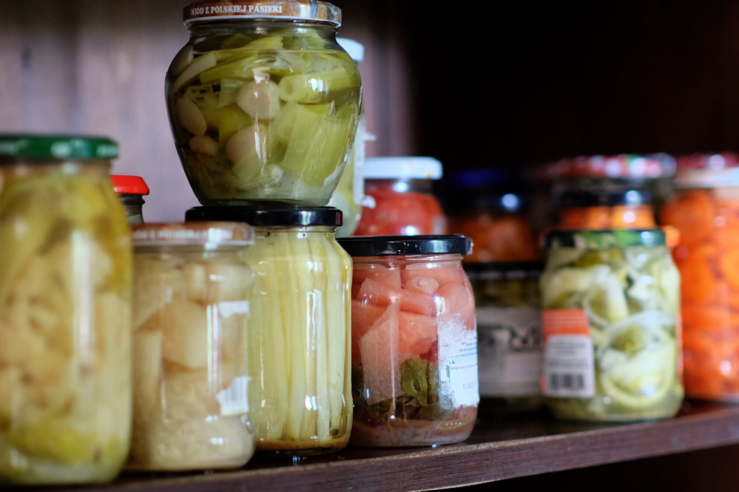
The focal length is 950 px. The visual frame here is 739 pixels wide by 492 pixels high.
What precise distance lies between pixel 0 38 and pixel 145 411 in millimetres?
623

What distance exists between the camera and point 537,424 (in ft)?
2.97

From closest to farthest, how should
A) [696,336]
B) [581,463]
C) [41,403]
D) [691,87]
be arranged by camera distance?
1. [41,403]
2. [581,463]
3. [696,336]
4. [691,87]

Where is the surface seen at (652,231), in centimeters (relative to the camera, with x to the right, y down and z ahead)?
(28, -1, 93)

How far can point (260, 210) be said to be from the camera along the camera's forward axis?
0.72 m

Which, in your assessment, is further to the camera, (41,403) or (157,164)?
(157,164)

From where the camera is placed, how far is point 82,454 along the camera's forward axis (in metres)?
0.58

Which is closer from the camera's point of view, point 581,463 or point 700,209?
point 581,463

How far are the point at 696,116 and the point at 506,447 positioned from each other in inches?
26.0

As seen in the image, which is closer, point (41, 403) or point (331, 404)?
point (41, 403)

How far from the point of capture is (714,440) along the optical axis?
3.09 ft

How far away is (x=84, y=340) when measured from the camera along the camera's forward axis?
1.90ft

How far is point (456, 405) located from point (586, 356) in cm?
20

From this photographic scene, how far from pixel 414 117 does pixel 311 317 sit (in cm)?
78

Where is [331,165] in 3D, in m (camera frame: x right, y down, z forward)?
(-0.03, -0.06, 0.76)

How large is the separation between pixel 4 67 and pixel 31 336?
0.61 meters

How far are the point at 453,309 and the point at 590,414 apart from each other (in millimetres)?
231

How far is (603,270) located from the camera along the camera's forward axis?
0.92 m

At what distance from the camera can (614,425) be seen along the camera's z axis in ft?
2.92

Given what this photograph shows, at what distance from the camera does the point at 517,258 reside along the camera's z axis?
113 cm

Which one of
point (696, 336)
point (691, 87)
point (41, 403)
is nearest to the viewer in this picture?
point (41, 403)

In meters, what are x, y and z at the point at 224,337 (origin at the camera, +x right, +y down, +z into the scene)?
(-0.10, 0.06, 0.65)

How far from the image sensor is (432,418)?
0.76 metres
